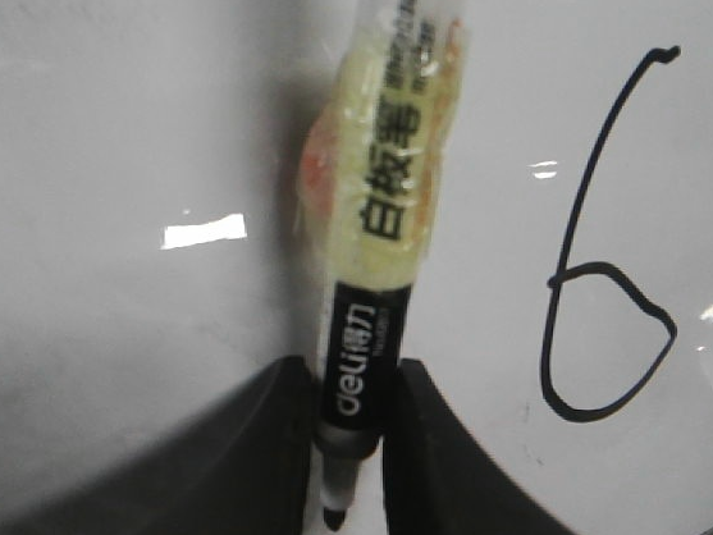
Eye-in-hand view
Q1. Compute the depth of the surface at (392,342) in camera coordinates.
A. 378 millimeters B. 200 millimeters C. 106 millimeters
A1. C. 106 millimeters

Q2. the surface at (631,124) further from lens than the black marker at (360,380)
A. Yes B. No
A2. A. Yes

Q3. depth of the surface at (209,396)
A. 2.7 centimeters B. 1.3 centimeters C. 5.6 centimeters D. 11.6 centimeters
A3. D. 11.6 centimeters

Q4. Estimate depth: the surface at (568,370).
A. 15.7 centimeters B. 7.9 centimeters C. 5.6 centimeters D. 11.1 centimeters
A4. A. 15.7 centimeters

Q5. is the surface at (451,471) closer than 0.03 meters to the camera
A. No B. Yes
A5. A. No

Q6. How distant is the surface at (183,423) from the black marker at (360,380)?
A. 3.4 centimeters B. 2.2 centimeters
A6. A. 3.4 centimeters

